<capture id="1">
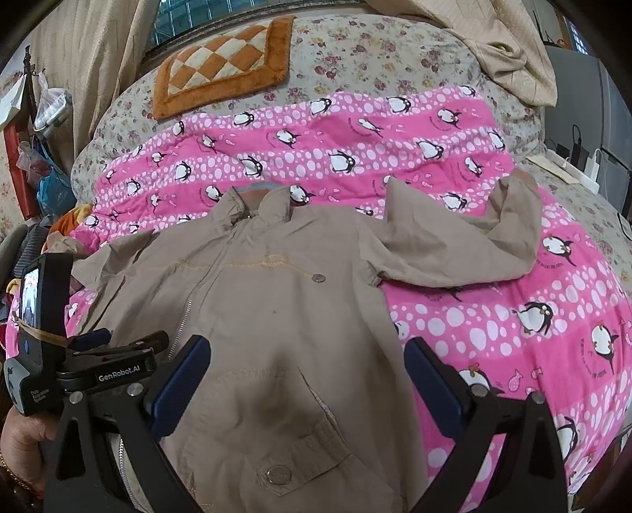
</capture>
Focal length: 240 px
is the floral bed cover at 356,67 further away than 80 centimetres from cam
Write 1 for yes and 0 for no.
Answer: 0
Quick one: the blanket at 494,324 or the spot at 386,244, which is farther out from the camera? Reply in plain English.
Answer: When the spot at 386,244 and the blanket at 494,324 are compared by camera distance, the farther is the spot at 386,244.
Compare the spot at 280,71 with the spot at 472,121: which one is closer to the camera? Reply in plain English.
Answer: Out of the spot at 280,71 and the spot at 472,121, closest to the camera is the spot at 472,121.
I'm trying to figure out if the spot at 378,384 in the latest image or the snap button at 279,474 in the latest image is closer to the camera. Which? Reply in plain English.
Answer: Out of the spot at 378,384 in the latest image and the snap button at 279,474 in the latest image, closest to the camera is the snap button at 279,474 in the latest image.
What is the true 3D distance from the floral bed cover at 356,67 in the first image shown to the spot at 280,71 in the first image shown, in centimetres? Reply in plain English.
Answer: The 3D distance between the floral bed cover at 356,67 in the first image shown and the spot at 280,71 in the first image shown comes to 17.5 centimetres.
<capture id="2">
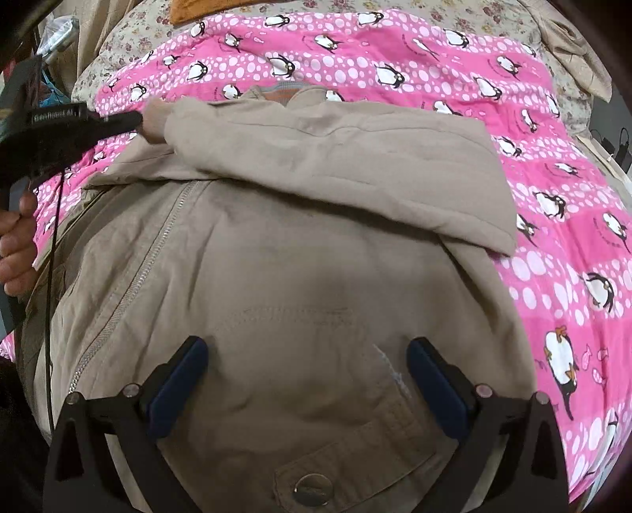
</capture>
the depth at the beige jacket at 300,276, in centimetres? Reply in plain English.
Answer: Measured from the camera, the beige jacket at 300,276 is 12.4 centimetres away.
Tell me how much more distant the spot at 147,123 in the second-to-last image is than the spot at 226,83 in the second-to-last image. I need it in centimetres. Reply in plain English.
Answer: Taking the spot at 226,83 in the second-to-last image as the reference, the spot at 147,123 in the second-to-last image is farther away by 6.7 centimetres.
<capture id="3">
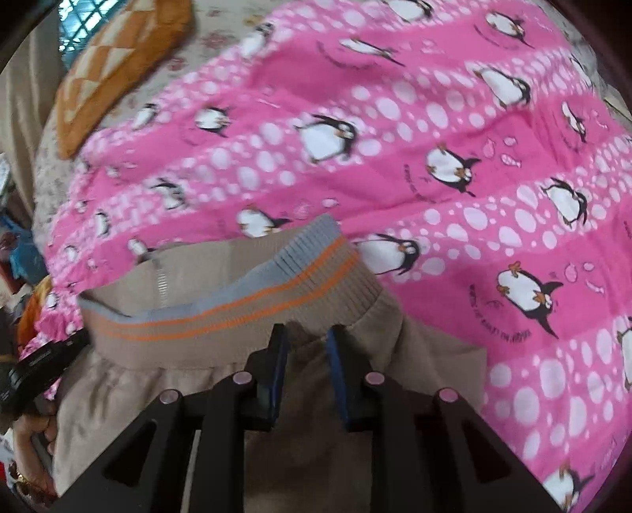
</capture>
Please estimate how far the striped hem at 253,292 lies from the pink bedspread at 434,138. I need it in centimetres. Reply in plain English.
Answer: The distance from the striped hem at 253,292 to the pink bedspread at 434,138 is 19.2 centimetres.
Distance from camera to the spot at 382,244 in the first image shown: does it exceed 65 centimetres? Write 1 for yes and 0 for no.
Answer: 0
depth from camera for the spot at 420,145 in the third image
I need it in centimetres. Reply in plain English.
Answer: The depth of the spot at 420,145 in the third image is 17.0 centimetres.
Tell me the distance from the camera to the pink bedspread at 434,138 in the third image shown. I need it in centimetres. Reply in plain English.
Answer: Along the camera's viewing axis, the pink bedspread at 434,138 in the third image shown is 16.4 centimetres out.
